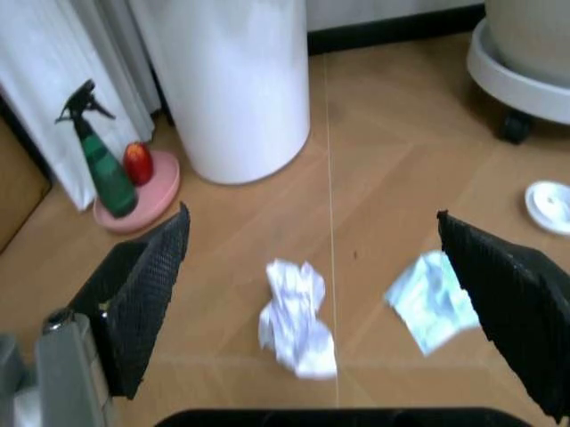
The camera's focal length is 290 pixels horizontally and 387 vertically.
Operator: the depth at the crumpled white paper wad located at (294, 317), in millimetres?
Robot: 441 millimetres
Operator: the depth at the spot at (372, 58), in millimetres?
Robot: 933 millimetres
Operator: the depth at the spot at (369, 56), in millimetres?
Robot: 943 millimetres
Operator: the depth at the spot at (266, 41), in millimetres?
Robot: 544 millimetres
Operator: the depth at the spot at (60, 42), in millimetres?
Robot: 598 millimetres
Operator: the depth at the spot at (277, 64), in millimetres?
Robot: 578 millimetres
